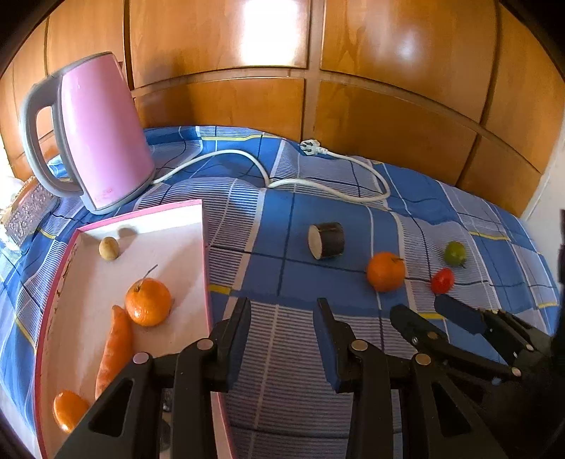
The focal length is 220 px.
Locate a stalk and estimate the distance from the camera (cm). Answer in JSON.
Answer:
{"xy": [139, 285], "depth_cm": 13.7}

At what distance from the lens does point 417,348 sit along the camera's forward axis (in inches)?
3.93

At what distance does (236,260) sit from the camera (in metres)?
0.204

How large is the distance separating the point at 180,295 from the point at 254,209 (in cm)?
12.4

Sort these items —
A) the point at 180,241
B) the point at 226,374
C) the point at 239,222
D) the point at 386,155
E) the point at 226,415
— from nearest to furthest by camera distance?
the point at 226,374 → the point at 226,415 → the point at 180,241 → the point at 239,222 → the point at 386,155

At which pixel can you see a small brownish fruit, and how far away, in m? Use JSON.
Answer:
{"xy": [108, 248], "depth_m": 0.177}

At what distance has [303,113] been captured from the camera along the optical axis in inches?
13.44

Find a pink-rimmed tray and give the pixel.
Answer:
[199, 225]

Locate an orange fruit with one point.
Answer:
(69,410)

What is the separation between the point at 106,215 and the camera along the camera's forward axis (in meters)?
0.244

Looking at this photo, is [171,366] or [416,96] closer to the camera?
[171,366]

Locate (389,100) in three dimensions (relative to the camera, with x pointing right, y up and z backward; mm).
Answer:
(195, 259, -287)

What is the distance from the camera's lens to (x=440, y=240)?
238 mm

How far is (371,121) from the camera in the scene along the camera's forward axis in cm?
32.6

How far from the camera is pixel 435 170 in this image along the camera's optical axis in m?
0.364

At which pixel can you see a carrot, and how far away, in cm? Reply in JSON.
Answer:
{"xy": [117, 348], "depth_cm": 11.2}

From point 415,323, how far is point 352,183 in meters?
0.231

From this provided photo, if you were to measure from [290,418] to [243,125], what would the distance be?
1.426ft

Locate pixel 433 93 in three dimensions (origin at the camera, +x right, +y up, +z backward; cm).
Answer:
(28.3, 28.2, -24.9)

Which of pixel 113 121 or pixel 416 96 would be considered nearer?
pixel 113 121

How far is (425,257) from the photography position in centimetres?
21.7

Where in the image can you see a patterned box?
(25, 212)

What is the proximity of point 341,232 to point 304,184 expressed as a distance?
0.083m
